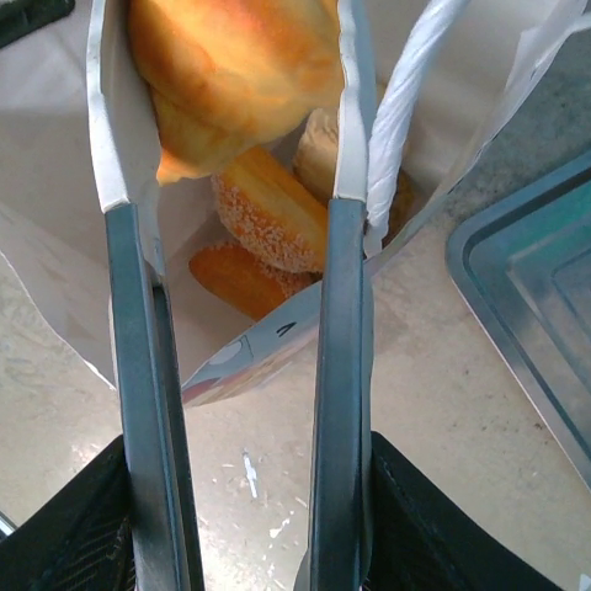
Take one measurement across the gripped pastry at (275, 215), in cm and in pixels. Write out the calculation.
Physical size ≈ 5.0 cm
Edge pixels: (244, 246), (303, 188)
Size in the image = √((303 − 244)² + (246 − 188)²) = 83 px
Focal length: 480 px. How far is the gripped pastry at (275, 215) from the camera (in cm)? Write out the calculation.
Distance = focal length × physical size / size in the image = 480 × 5.0 / 83 = 28.9 cm
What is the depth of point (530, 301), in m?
0.364
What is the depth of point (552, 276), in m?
0.365
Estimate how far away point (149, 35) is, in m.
0.119
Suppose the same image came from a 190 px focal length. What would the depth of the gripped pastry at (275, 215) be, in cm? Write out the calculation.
Distance = focal length × physical size / size in the image = 190 × 5.0 / 83 = 11.4 cm
